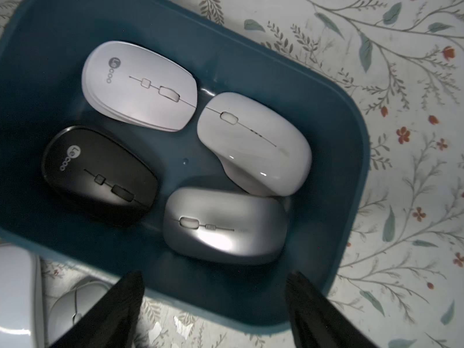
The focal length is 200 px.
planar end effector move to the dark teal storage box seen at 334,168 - 4 in to the right, then 1 in up
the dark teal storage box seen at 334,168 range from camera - 6 in
